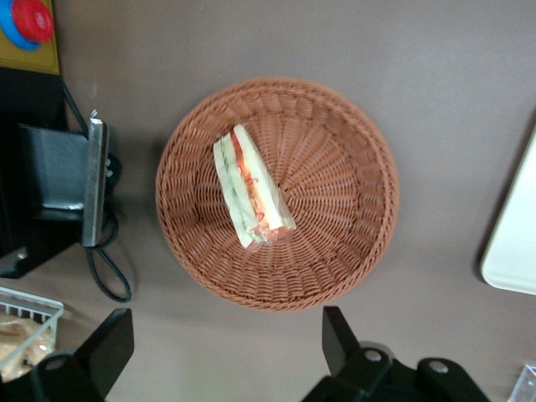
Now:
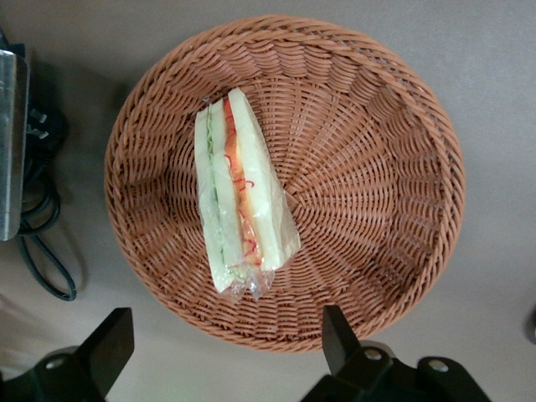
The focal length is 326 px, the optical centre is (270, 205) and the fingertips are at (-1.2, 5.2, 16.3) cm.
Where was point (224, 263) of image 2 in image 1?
[246, 228]
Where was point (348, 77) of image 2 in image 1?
[308, 108]
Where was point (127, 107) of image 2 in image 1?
[170, 145]
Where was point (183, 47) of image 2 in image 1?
[203, 103]
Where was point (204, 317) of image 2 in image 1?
[233, 291]
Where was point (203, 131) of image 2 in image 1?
[219, 154]
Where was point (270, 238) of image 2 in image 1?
[273, 210]
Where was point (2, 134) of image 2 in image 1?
[95, 172]
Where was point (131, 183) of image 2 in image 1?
[173, 197]
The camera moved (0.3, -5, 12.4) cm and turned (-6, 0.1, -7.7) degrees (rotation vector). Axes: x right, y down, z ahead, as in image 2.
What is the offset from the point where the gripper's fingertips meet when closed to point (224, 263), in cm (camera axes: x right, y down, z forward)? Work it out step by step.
Same point in image 1: (246, 228)
Lens distortion: small
Corrected for the turn = (246, 228) rotated by (6, -0.1, 7.7) degrees = (245, 190)
Disparity in y = 190 − 263 = -73 px
Pixels from centre = 190 − 205 = -15 px
Depth = (focal length × move down − pixels from centre × move ahead) ÷ disparity = (326 × (-5) − (-15) × 12.4) ÷ (-73) = (-1630 − (-186)) ÷ (-73) = -1444 ÷ (-73) = 19.8 cm
Right of the camera = (x − centre x) × depth ÷ focal length = (224 − 270) × 19.8 ÷ 326 = -2.8 cm
Down from the camera = (y − centre y) × depth ÷ focal length = (263 − 205) × 19.8 ÷ 326 = 3.5 cm
Offset = (right, down, depth) − fingertips = (-2.8, 3.5, 19.8) − (-1.2, 5.2, 16.3) = (-1.6, -1.7, 3.5) cm
If I closed now, would that point be between the fingertips? no
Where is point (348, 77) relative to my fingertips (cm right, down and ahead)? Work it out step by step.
Same point in image 1: (308, 108)
Lens distortion: small
Corrected for the turn = (308, 108) rotated by (6, -0.1, 7.7) degrees = (324, 76)
Disparity in x = 324 − 348 = -24 px
Pixels from centre = 324 − 270 = 54 px
Depth = (focal length × move right − pixels from centre × move ahead) ÷ disparity = (326 × 0.3 − 54 × 12.4) ÷ (-24) = (97.8 − 669.6) ÷ (-24) = -571.8 ÷ (-24) = 23.8 cm
Right of the camera = (x − centre x) × depth ÷ focal length = (348 − 270) × 23.8 ÷ 326 = 5.7 cm
Down from the camera = (y − centre y) × depth ÷ focal length = (77 − 205) × 23.8 ÷ 326 = -9.3 cm
Offset = (right, down, depth) − fingertips = (5.7, -9.3, 23.8) − (-1.2, 5.2, 16.3) = (6.9, -14.5, 7.5) cm
If I closed now, would that point be between the fingertips? no
